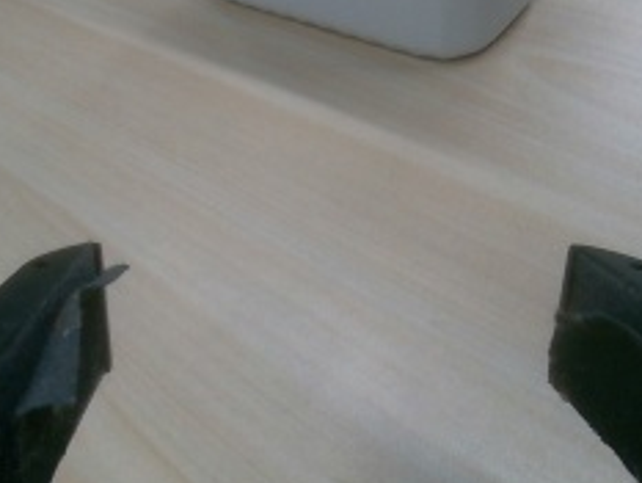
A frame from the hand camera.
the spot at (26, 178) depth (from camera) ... 219 millimeters.
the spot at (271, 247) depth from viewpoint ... 185 millimeters.
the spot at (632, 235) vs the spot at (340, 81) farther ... The spot at (340, 81).
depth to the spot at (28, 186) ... 216 millimeters.
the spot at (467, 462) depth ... 141 millimeters.
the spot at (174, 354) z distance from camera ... 166 millimeters.
